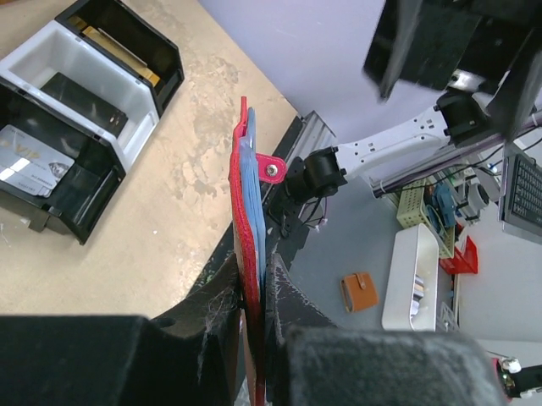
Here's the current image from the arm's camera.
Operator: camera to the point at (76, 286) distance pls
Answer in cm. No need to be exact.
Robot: about 41 centimeters
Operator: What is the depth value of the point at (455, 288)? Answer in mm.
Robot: about 2932 millimeters
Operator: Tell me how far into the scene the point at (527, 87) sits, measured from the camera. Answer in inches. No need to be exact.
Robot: about 6 inches
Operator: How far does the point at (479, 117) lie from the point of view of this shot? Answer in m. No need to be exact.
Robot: about 0.52 meters
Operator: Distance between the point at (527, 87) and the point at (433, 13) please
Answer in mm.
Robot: about 86 millimeters
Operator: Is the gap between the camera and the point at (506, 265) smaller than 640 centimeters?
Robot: yes
